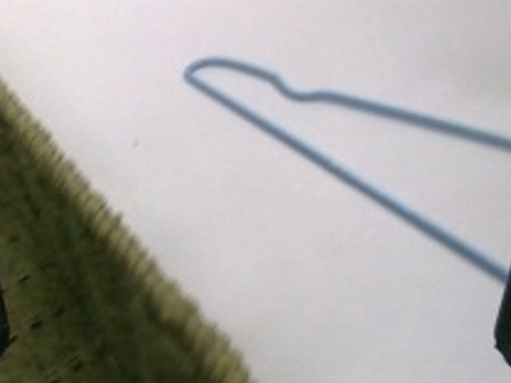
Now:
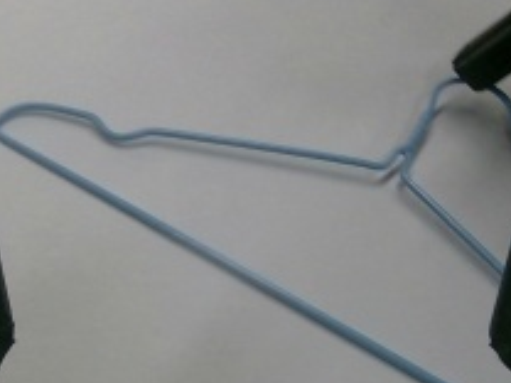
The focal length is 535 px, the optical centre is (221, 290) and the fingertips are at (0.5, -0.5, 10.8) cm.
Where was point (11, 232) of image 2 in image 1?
[207, 156]
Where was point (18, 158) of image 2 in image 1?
[209, 98]
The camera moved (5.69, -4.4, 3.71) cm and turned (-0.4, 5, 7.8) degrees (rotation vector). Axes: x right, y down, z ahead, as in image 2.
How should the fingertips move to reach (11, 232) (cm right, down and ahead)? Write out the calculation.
Same point in image 1: (207, 156)
Lens distortion: small
Without the rotation = (207, 156) rotated by (0.4, -5, -7.8) degrees = (142, 157)
Parallax in x = 142 − 11 = 131 px
Pixels from centre = 142 − 221 = -79 px
Depth = (focal length × move right − pixels from centre × move ahead) / parallax = (535 × 5.69 − (-79) × 3.71) / 131 = (3044.15 − (-293.09)) / 131 = 3337.24 / 131 = 25.5 cm
Right of the camera = (x − centre x) × depth / focal length = (11 − 221) × 25.5 / 535 = -10.0 cm
Down from the camera = (y − centre y) × depth / focal length = (232 − 290) × 25.5 / 535 = -2.8 cm
Offset = (right, down, depth) − fingertips = (-10.0, -2.8, 25.5) − (0.5, -0.5, 10.8) = (-10.5, -2.3, 14.7) cm
Would closing now pinch that exact spot? no
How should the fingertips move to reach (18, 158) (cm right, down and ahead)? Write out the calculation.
Same point in image 1: (209, 98)
Lens distortion: small
Without the rotation = (209, 98) rotated by (0.4, -5, -7.8) degrees = (136, 99)
Parallax in x = 136 − 18 = 118 px
Pixels from centre = 136 − 221 = -85 px
Depth = (focal length × move right − pixels from centre × move ahead) / parallax = (535 × 5.69 − (-85) × 3.71) / 118 = (3044.15 − (-315.35)) / 118 = 3359.5 / 118 = 28.5 cm
Right of the camera = (x − centre x) × depth / focal length = (18 − 221) × 28.5 / 535 = -10.8 cm
Down from the camera = (y − centre y) × depth / focal length = (158 − 290) × 28.5 / 535 = -7.0 cm
Offset = (right, down, depth) − fingertips = (-10.8, -7.0, 28.5) − (0.5, -0.5, 10.8) = (-11.3, -6.5, 17.7) cm
Would closing now pinch that exact spot? no
